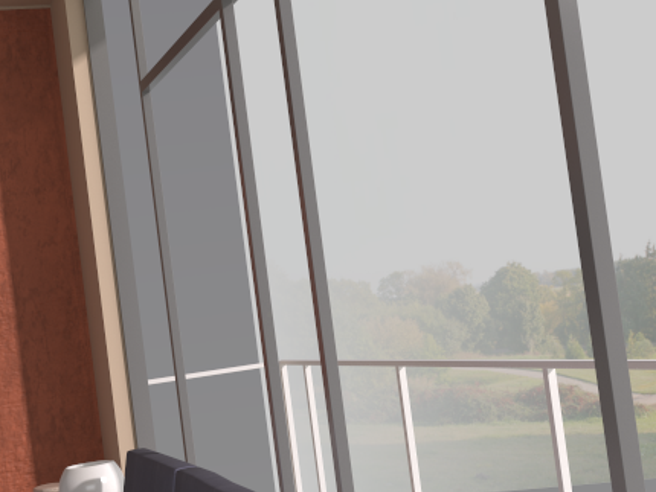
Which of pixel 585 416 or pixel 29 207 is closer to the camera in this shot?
pixel 29 207

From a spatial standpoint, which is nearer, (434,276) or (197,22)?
(197,22)

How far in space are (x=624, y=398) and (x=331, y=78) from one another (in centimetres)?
2265

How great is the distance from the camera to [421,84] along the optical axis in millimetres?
23989

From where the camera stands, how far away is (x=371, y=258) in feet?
80.0

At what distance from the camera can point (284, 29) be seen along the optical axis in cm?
389

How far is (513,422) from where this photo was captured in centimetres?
2342

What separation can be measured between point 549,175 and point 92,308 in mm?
16764

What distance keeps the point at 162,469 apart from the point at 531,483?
20.1 m

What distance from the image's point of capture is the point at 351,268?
2452 centimetres

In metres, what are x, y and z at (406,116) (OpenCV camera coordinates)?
(1.41, -2.32, 24.10)

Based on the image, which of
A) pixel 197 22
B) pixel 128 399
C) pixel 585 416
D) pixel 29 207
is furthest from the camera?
pixel 585 416

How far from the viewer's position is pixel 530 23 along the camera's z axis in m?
23.2

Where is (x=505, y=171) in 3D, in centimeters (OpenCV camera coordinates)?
(310, -130, 2342)

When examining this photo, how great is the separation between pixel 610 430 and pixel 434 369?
2185 cm

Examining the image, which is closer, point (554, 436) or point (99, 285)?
point (554, 436)

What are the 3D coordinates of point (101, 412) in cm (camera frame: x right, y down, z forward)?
(-119, 88, 731)

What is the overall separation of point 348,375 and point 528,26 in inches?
276

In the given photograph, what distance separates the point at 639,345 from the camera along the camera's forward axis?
889 inches

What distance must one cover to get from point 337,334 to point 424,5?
6129mm

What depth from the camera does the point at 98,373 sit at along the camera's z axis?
726 centimetres

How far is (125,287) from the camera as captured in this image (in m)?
6.89

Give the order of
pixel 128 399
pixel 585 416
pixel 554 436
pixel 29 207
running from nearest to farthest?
pixel 554 436, pixel 128 399, pixel 29 207, pixel 585 416
